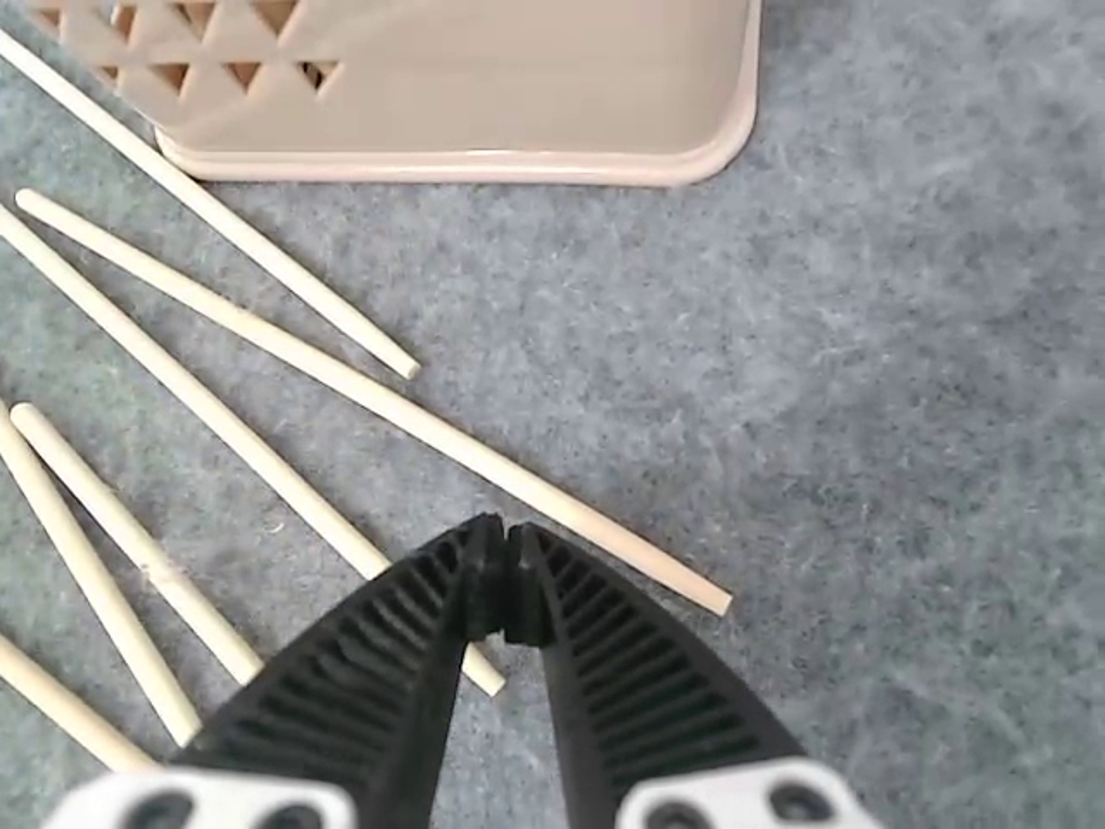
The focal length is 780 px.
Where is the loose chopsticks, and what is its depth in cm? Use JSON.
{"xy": [380, 405], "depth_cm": 16.5}
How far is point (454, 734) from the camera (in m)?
0.147
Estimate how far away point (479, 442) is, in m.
0.159
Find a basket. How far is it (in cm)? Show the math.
Pixel: (467, 104)
Edge pixels: (116, 93), (755, 93)
Apparent span = 755 - 116 = 639 px
True span ~ 13.5 cm
Depth = focal length * true span / apparent span = 780 * 13.5 / 639 = 16.5 cm
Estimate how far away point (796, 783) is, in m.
0.076
